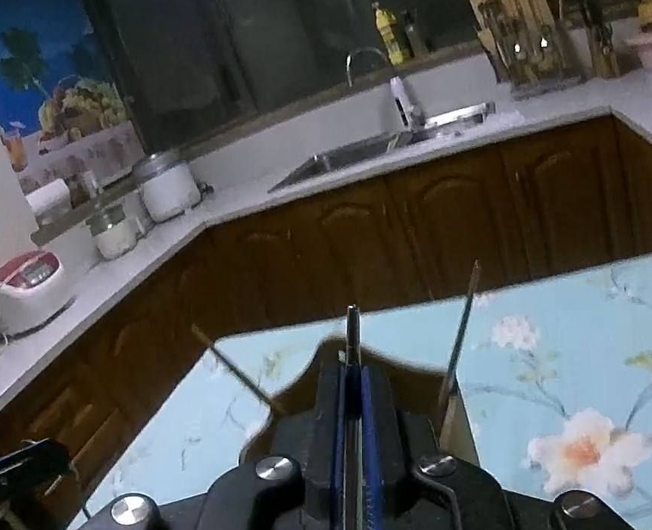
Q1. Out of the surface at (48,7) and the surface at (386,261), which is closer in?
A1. the surface at (386,261)

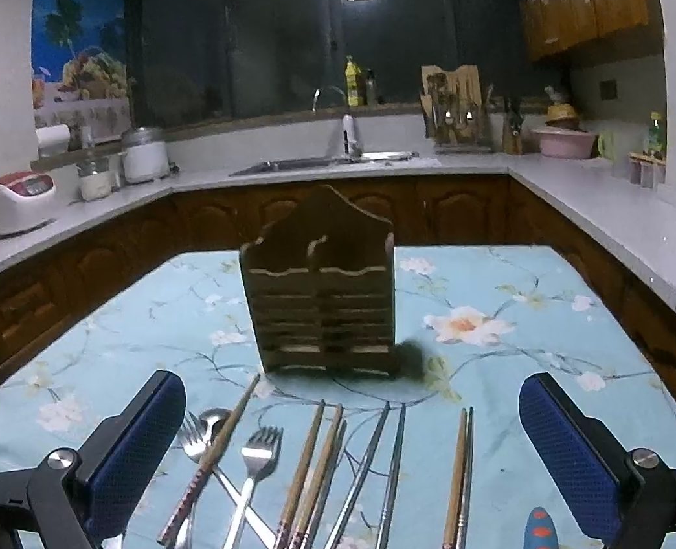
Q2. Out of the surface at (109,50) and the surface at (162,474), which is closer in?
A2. the surface at (162,474)

